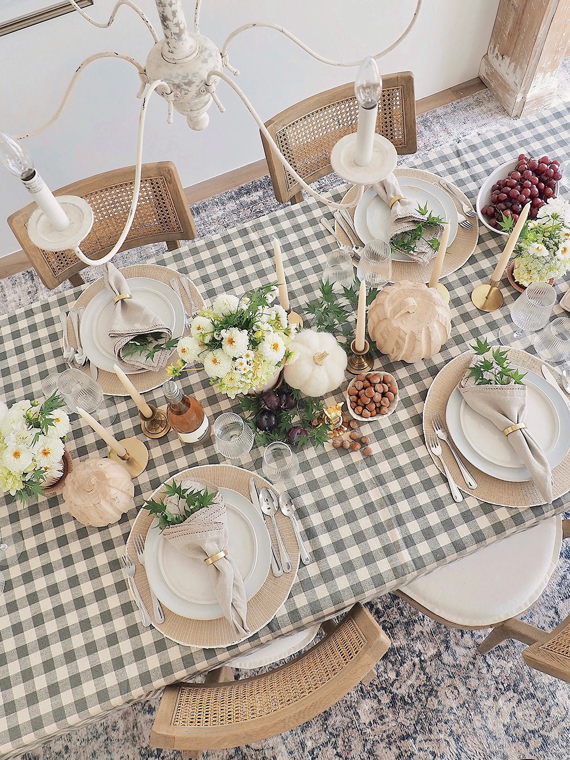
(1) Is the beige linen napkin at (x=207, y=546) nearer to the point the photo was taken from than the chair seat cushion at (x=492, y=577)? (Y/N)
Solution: Y
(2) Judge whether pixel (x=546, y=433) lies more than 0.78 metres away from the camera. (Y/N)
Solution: Y
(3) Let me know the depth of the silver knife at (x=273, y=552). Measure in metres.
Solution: 1.650 metres
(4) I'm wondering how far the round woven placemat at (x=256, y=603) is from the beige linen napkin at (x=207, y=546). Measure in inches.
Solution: 6.3 inches
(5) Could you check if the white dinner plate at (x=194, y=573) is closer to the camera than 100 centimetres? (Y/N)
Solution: N
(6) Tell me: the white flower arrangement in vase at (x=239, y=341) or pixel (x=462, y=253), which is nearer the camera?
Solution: The white flower arrangement in vase at (x=239, y=341)
